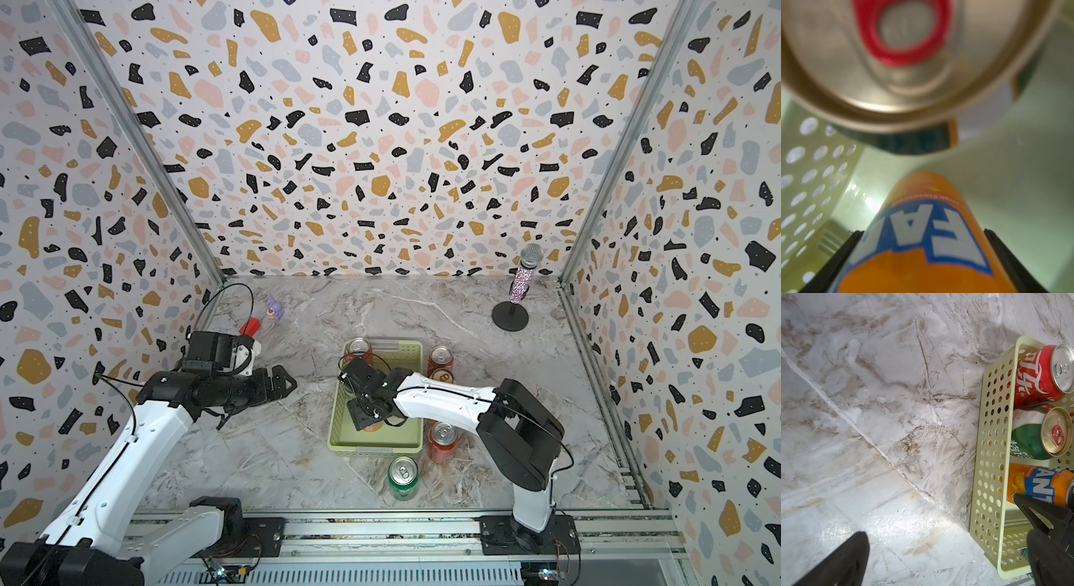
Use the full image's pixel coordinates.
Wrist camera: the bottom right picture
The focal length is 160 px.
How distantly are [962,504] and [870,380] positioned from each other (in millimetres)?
220

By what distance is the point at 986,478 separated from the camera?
0.229 meters

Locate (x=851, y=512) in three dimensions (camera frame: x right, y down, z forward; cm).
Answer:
(-9.5, 8.7, 21.9)

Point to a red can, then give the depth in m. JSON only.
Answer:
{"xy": [1043, 374], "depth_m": 0.175}

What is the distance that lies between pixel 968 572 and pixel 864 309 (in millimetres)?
399

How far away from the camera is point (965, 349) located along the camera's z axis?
0.265 m

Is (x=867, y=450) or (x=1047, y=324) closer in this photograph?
(x=867, y=450)

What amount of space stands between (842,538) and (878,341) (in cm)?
23.8

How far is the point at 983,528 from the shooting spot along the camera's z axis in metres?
0.230

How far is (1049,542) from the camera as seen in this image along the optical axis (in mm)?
71

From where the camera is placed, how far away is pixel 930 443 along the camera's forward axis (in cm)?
24.9

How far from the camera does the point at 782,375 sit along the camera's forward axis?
200mm

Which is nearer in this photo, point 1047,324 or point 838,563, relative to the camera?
point 838,563

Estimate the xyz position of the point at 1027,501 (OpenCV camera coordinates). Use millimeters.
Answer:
(137, 79, 207)

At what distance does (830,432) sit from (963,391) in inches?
7.54

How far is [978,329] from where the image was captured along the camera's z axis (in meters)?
0.272

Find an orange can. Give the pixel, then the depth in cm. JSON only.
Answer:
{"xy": [1043, 487], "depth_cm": 19.7}

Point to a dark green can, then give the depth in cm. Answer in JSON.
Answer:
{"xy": [1030, 435], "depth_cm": 17.6}

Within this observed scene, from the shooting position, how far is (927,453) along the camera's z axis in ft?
0.814
